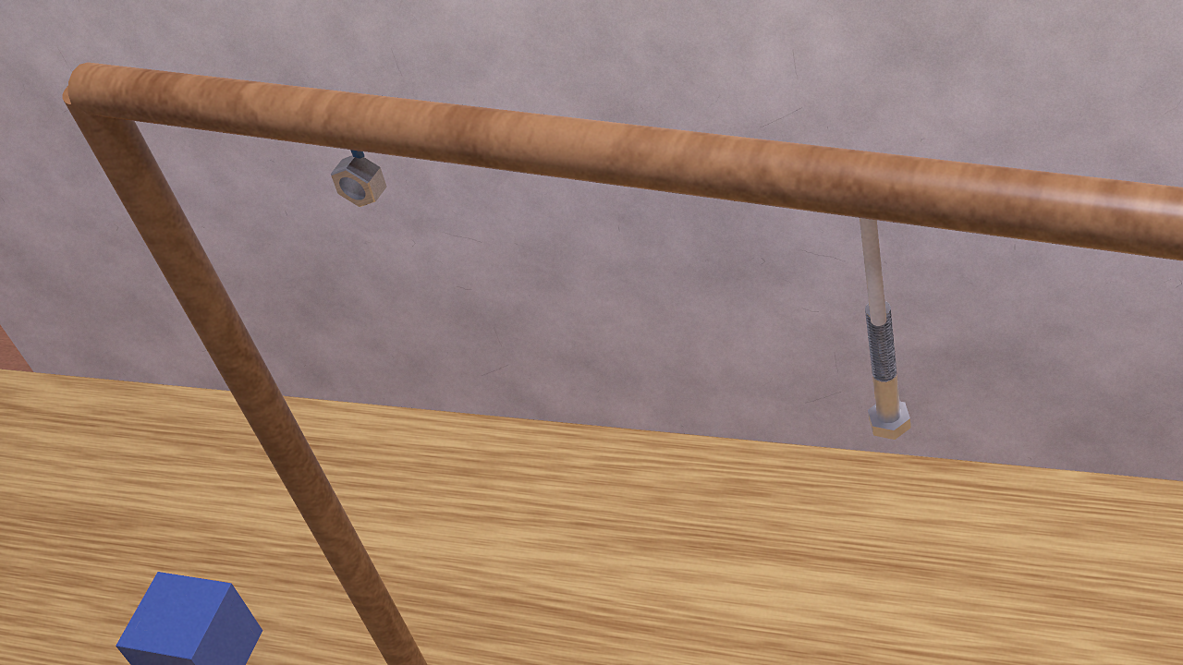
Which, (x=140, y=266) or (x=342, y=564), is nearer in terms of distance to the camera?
(x=342, y=564)

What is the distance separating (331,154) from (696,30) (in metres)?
0.27

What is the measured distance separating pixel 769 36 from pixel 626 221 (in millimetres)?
173

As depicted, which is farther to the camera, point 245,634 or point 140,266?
point 140,266

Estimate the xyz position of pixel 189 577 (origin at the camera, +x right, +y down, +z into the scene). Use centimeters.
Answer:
(-18.8, 11.5, 70.1)

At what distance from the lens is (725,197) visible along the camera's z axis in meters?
0.27

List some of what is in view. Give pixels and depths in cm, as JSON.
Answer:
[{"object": "cube", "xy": [189, 624], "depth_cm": 68.2}]

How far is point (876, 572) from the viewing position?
0.67 meters

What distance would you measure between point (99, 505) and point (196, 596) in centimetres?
14.0

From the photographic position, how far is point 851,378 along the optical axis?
0.96 metres

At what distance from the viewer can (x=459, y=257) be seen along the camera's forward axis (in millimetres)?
982

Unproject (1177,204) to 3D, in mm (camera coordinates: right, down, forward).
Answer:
(92, -20, 236)

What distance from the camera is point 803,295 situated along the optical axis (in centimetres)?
91.6

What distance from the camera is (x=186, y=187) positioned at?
1009 mm

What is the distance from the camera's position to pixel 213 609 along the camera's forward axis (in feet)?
2.25

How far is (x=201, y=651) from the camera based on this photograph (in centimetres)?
67.6

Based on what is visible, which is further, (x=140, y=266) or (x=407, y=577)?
(x=140, y=266)
